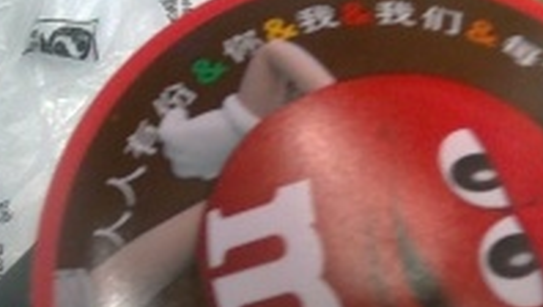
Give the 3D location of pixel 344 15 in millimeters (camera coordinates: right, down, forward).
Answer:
(7, -13, 58)

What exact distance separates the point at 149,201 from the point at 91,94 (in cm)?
9.0

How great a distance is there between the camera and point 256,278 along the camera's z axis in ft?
0.15

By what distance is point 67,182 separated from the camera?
0.05 meters

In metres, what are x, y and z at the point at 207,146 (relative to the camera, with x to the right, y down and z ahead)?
(-0.006, -0.001, 0.052)

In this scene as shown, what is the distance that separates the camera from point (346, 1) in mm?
58

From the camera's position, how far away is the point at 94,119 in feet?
0.18

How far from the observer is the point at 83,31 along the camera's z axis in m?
0.14

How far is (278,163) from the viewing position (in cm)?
5.1

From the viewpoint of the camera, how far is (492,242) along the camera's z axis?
0.159 ft

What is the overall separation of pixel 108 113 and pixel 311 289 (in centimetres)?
2.4

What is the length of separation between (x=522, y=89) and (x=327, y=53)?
0.02 m

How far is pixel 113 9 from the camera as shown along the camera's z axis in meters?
0.14

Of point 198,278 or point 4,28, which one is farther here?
point 4,28

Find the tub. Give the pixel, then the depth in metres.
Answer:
(396,259), 0.048 metres

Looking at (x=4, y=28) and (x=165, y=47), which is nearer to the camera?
(x=165, y=47)

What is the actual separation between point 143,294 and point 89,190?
11 mm
